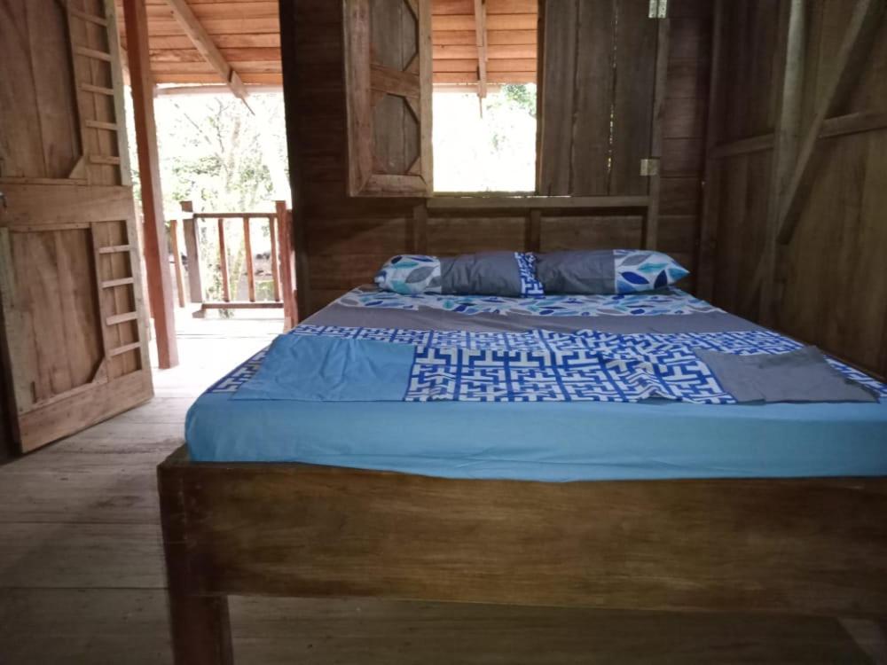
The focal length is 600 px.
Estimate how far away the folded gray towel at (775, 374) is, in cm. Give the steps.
Edges: (696, 351), (877, 400)
Actual size ≈ 39.7 cm
Size in the image = √((877 − 696)² + (400 − 351)²) = 188 px
Depth = focal length × actual size / size in the image = 600 × 39.7 / 188 = 126.7 cm
